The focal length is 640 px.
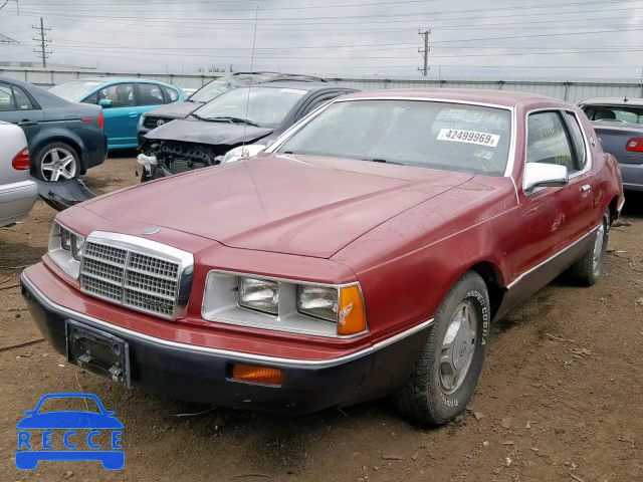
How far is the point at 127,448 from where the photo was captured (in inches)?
113

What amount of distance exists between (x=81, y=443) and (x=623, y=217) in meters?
8.07

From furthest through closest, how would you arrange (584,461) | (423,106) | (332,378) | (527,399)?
(423,106) > (527,399) > (584,461) > (332,378)

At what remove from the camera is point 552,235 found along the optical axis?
13.0ft

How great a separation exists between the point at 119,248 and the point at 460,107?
93.0 inches

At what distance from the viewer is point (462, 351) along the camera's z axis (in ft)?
10.4

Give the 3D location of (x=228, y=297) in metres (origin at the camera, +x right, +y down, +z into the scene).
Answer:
(-0.36, 0.22, 2.53)

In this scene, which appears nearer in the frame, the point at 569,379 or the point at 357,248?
the point at 357,248

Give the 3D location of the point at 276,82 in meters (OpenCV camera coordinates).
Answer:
(-0.59, -2.10, 8.55)

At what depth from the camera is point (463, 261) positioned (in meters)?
2.93

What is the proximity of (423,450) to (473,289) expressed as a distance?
78 cm

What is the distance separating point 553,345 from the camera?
4.20 meters

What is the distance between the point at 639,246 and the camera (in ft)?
23.5

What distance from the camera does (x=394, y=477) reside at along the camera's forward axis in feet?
8.87

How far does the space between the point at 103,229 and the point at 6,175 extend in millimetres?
2913

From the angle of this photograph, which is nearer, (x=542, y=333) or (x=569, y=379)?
(x=569, y=379)

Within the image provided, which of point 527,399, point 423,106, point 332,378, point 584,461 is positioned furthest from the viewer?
point 423,106

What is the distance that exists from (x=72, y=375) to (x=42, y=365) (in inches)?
9.7

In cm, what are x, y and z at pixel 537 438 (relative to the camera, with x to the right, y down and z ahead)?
(102, 94, 306)

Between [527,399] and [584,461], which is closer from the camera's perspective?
[584,461]

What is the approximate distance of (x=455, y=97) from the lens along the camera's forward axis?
414 cm

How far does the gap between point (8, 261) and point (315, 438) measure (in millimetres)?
3907

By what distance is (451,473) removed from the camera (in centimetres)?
275
